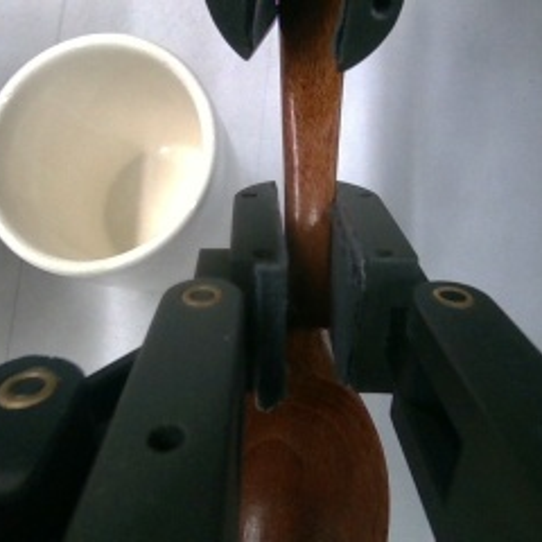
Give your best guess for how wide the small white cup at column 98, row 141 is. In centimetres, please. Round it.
About 6 cm, judging by the image.
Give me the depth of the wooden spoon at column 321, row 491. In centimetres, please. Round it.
10 cm, roughly.
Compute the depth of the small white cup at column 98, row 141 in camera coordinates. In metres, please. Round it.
0.16 m, roughly.
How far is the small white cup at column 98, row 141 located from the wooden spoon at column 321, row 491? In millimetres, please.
Roughly 128 mm in a straight line.
